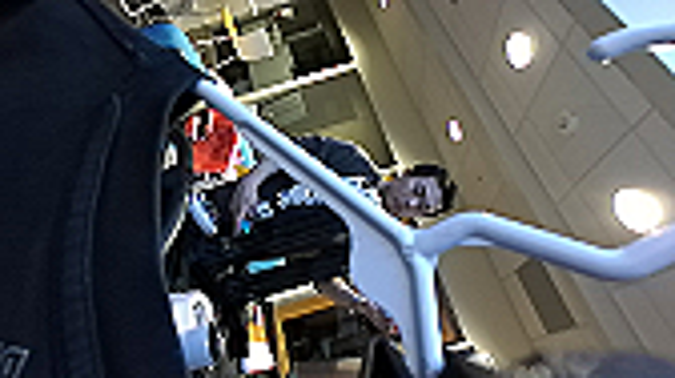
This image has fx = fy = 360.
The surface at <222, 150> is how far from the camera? 191 centimeters
